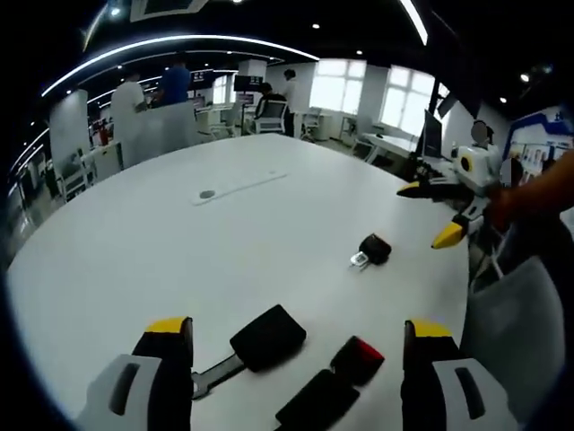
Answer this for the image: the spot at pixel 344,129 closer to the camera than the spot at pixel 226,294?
No
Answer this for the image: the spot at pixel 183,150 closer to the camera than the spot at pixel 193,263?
No
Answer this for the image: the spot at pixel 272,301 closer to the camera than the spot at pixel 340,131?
Yes
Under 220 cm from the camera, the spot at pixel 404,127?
No
